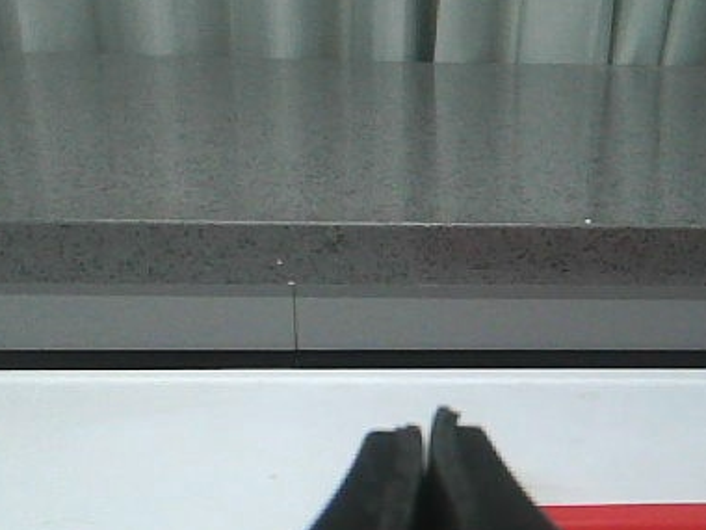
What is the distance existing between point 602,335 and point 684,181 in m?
0.134

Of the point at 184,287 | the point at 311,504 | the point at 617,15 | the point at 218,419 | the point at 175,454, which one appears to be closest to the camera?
the point at 311,504

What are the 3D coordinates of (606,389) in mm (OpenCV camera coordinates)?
(153, 75, 539)

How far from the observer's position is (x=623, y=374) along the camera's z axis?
0.555 metres

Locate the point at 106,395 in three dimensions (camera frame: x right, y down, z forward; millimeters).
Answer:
(-143, 76, 546)

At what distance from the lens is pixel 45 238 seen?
21.48 inches

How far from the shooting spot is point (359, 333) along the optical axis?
0.572 m

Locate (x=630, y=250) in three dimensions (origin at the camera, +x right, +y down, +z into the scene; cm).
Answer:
(16.5, -0.9, 53.1)

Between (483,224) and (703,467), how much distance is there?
0.181 m

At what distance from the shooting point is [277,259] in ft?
1.788

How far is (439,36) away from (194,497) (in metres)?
0.785

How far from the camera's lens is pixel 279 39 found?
1.120 metres

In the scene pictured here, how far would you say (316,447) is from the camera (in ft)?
1.604

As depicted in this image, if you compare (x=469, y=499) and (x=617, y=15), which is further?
(x=617, y=15)

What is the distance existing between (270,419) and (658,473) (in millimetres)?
212

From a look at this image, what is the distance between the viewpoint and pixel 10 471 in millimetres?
474

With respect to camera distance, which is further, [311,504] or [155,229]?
[155,229]

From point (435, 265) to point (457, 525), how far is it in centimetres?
45.3

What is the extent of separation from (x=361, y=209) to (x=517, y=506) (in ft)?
1.546

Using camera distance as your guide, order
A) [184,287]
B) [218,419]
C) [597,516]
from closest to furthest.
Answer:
[597,516], [218,419], [184,287]

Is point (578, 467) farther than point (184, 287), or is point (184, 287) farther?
point (184, 287)

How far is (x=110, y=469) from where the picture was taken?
1.556ft

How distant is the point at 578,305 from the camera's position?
560mm
